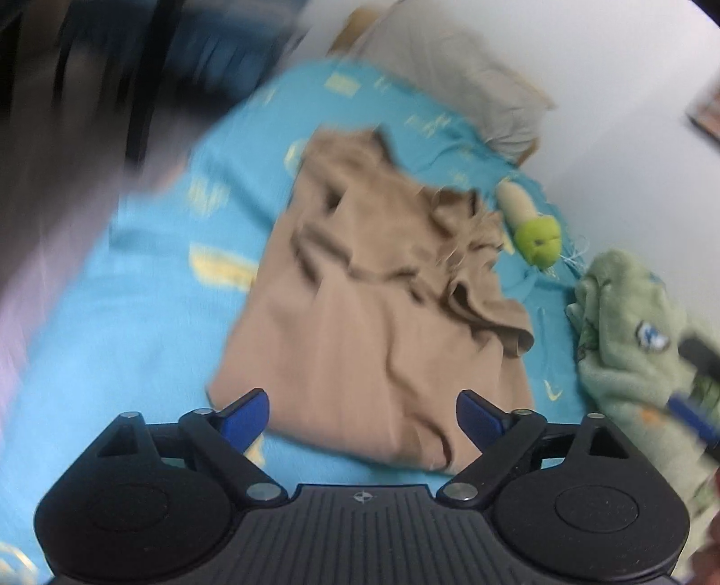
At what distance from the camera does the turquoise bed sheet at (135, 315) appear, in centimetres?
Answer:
Depth: 18.3 cm.
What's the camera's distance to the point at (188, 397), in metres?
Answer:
It's about 0.176 m away.
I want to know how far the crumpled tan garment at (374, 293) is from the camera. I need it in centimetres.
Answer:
Its depth is about 26.7 cm.
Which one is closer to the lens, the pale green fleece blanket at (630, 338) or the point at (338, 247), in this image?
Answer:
I'd say the point at (338, 247).
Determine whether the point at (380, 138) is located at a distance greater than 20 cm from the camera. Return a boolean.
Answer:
true
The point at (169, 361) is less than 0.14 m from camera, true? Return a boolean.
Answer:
false
